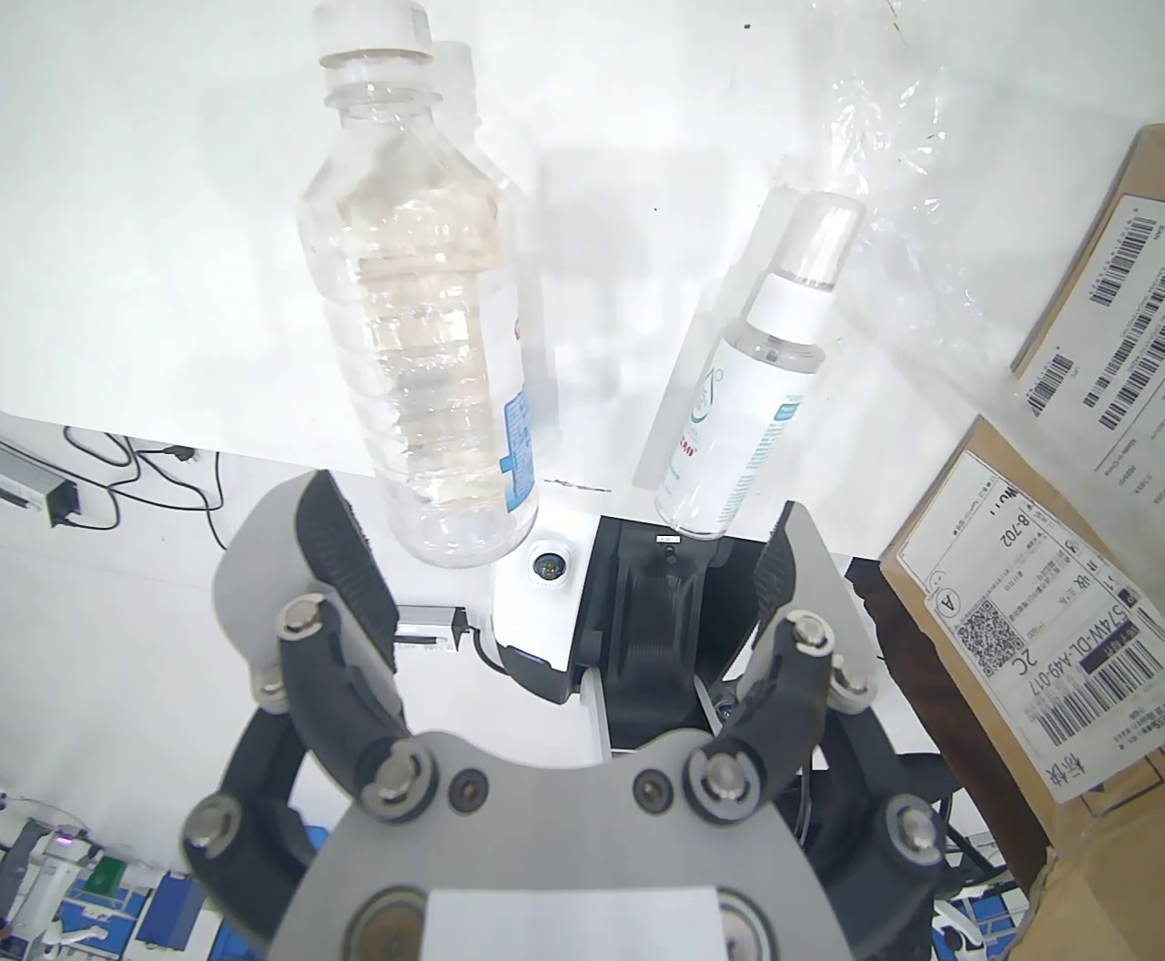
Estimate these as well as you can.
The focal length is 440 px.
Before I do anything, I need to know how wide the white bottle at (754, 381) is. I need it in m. about 0.037 m
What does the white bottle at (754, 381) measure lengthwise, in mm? about 143 mm
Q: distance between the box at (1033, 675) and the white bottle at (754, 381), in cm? about 17.2 cm
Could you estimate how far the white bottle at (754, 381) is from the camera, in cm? about 16.2 cm
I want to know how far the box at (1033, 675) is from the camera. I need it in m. about 0.165 m
